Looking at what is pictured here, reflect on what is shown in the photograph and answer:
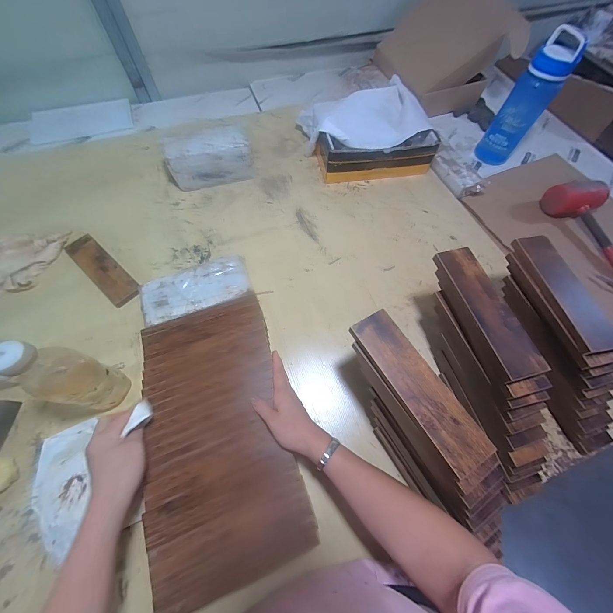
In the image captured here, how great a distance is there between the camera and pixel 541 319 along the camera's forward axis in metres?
0.447

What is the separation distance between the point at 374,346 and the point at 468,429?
14.6cm

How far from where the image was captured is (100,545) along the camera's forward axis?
279mm

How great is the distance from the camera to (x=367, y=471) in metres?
0.344

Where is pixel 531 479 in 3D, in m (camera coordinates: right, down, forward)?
(0.350, 0.270, 0.413)

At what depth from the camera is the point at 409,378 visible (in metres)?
0.345

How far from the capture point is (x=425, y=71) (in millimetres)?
943

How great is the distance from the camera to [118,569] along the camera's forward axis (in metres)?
0.378

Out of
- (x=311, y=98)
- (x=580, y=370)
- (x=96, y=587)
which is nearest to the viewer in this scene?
(x=96, y=587)

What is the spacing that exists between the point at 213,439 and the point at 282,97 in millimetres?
1118

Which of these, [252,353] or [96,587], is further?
[252,353]

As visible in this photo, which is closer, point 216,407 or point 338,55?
point 216,407

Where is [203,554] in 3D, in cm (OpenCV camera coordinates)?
(-13.6, 32.5, 34.7)

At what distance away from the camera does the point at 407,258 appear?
0.645 meters

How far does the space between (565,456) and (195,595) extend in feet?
2.003

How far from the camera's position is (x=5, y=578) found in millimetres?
378

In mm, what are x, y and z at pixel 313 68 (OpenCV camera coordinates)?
(28, -915, 1019)

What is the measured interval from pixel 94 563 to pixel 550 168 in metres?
1.317

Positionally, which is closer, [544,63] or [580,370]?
[580,370]

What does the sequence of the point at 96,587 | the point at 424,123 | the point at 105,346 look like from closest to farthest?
the point at 96,587
the point at 105,346
the point at 424,123

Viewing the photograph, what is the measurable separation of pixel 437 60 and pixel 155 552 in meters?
1.473

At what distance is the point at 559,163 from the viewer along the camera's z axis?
834 millimetres

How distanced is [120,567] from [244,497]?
206 millimetres
